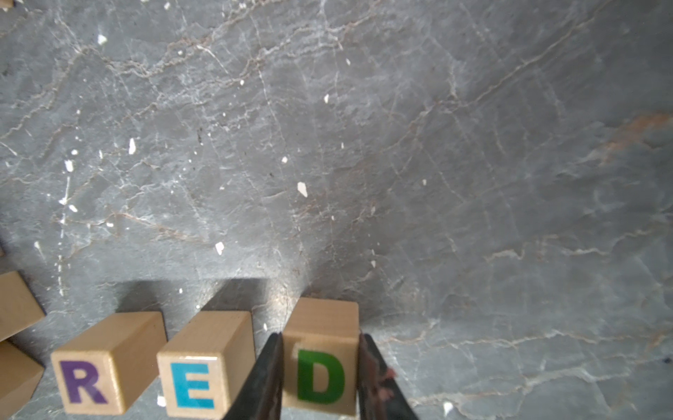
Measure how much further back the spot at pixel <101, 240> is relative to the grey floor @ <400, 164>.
0.021m
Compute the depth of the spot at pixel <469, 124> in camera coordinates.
0.098m
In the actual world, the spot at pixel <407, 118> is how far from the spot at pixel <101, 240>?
0.162m
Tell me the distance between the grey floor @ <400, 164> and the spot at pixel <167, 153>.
0.109m
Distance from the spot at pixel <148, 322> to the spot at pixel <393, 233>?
0.129m
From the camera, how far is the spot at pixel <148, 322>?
0.119m
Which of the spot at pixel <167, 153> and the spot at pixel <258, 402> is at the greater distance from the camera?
the spot at pixel <167, 153>
